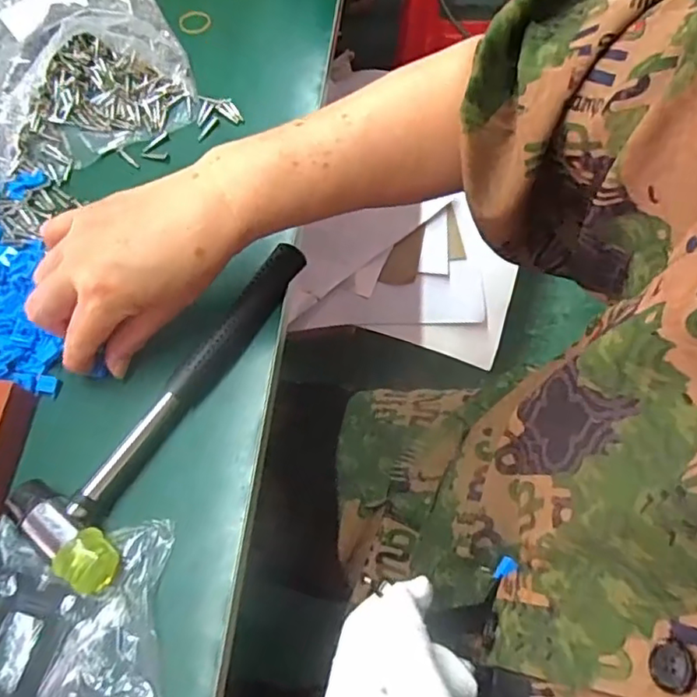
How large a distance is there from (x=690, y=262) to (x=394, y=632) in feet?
0.701

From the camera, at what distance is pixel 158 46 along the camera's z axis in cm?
51.2

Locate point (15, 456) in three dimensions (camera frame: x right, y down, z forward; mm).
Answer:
(-210, 68, 376)

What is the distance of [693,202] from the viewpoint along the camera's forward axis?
0.258 metres

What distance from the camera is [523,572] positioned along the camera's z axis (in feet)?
0.931

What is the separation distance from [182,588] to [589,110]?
33.3 cm

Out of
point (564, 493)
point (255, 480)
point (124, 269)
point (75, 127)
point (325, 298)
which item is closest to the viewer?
point (564, 493)

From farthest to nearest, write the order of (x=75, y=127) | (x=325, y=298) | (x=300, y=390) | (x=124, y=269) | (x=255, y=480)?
(x=325, y=298) → (x=300, y=390) → (x=75, y=127) → (x=255, y=480) → (x=124, y=269)

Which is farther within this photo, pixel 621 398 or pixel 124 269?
pixel 124 269

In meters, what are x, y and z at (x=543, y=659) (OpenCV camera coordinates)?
(0.081, 0.129, 0.259)

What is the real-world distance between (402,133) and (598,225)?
0.410 feet

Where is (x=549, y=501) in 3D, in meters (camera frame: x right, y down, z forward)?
(0.093, 0.070, 0.282)

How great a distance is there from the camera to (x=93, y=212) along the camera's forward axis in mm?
356

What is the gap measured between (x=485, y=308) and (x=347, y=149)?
0.676 metres

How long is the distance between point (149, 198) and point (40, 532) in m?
0.199

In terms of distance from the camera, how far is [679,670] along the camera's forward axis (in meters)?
0.217

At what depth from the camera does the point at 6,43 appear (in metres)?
0.508

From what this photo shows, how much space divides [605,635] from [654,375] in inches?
4.12

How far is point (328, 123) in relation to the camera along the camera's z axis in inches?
13.96

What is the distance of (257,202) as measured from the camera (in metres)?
0.347

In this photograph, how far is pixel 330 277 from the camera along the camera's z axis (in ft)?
3.034

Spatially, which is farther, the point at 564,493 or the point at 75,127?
the point at 75,127
